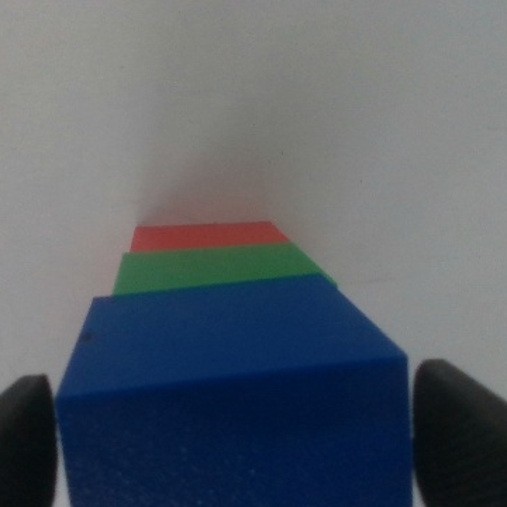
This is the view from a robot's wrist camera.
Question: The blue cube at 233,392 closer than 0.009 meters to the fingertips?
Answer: No

